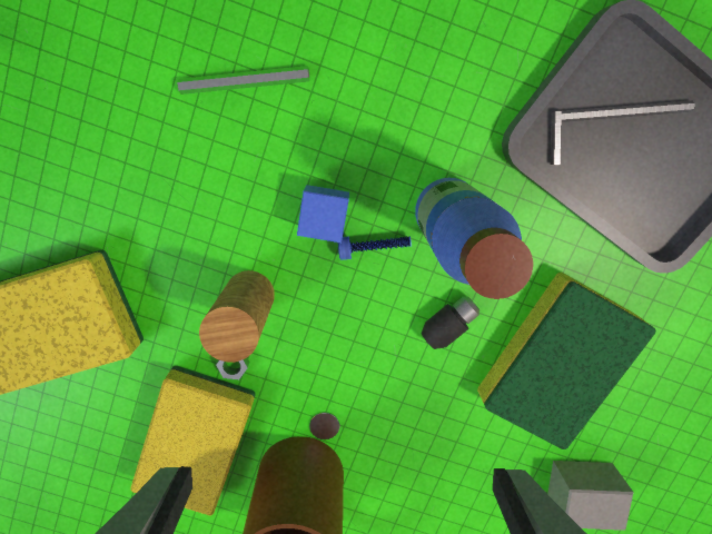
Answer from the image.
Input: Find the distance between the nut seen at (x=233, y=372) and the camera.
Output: 41.4 cm
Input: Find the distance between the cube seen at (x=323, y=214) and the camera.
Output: 36.0 cm
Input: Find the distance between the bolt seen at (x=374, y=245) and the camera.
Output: 38.4 cm
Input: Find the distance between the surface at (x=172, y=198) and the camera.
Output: 38.5 cm
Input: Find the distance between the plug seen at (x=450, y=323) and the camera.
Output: 38.9 cm
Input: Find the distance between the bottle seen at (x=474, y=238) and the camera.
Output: 26.1 cm
